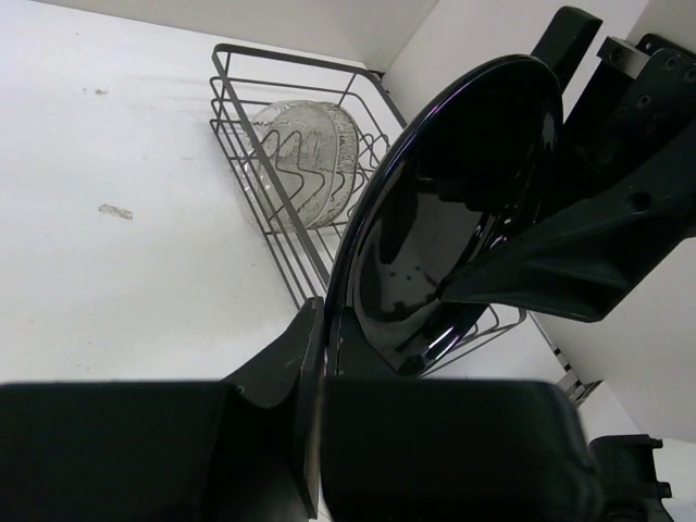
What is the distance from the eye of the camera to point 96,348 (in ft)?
1.130

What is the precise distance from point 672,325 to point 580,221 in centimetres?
61.4

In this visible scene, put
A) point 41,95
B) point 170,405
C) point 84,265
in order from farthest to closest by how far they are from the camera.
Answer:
point 41,95 > point 84,265 > point 170,405

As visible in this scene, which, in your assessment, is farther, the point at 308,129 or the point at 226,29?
the point at 226,29

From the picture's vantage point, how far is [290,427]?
0.217 feet

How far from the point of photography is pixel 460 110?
5.80 inches

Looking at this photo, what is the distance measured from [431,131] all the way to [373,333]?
8.8 centimetres

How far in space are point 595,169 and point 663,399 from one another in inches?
25.02

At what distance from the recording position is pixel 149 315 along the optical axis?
381 millimetres

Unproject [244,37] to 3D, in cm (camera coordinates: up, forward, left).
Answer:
(36.4, 67.8, 16.6)

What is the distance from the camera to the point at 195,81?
573mm

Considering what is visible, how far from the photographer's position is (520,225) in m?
0.217

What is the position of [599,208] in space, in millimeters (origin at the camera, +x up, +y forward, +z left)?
(21, 160, -95)

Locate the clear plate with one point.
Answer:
(305,158)

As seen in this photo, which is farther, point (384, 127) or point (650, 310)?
point (384, 127)

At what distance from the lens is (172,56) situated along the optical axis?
0.575m

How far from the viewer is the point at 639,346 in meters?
0.658

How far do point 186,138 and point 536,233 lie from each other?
457 mm
